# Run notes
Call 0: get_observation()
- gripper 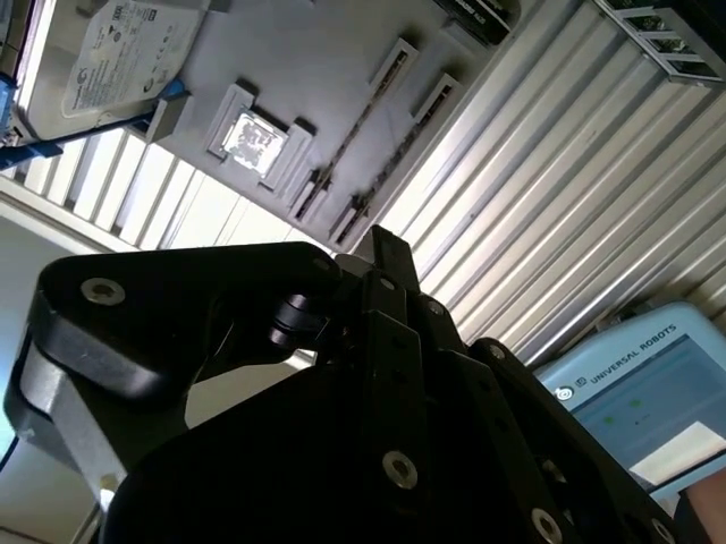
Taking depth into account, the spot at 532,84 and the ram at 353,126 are 12.8 cm apart.
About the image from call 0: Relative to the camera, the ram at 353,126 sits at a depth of 32.1 cm.
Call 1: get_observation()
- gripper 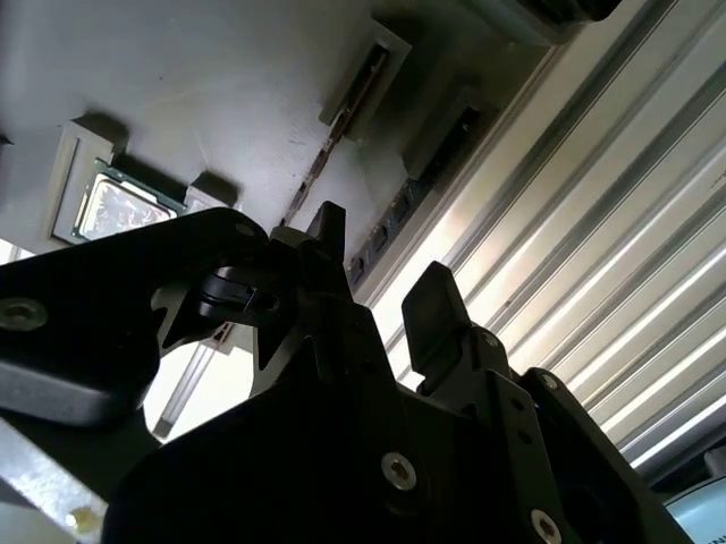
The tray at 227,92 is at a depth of 16.6 cm.
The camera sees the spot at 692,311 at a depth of 21.8 cm.
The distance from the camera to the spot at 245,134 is 17.4 cm.
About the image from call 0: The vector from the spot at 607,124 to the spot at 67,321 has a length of 35.5 cm.
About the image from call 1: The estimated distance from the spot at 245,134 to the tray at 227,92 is 1.6 cm.
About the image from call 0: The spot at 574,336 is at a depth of 40.9 cm.
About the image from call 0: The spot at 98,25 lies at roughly 19.5 cm from the camera.
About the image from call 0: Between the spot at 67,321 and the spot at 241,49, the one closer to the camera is the spot at 67,321.
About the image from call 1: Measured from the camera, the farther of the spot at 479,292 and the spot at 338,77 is the spot at 479,292.
